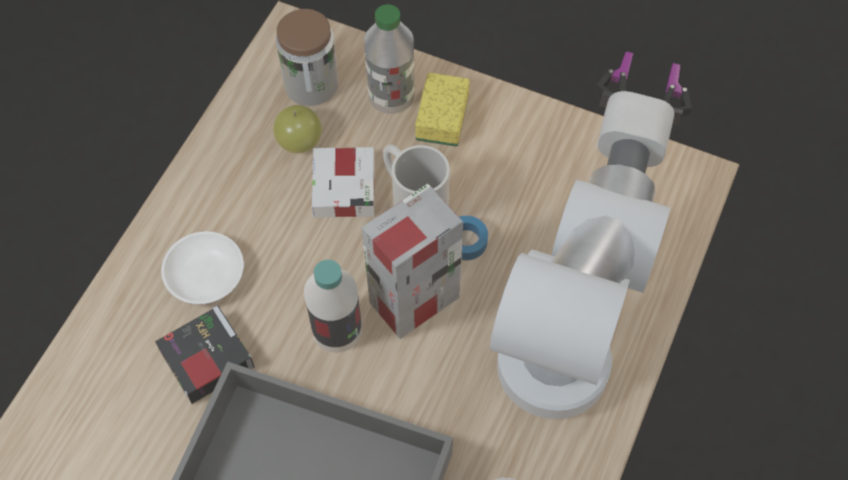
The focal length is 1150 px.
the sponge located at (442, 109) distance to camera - 1.47 m.
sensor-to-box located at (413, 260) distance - 1.21 m.
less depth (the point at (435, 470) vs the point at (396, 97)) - The point at (435, 470).
